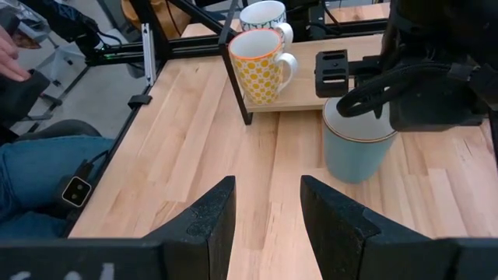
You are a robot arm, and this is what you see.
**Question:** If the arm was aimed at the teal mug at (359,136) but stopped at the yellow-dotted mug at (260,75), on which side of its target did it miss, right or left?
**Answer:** left

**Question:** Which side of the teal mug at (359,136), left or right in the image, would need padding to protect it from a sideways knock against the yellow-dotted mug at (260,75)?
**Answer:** left

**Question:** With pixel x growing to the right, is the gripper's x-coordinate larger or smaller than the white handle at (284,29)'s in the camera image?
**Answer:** smaller

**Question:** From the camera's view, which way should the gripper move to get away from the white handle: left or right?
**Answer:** left

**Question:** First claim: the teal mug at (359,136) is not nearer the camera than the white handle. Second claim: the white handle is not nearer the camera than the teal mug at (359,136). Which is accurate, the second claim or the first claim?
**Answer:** the second claim

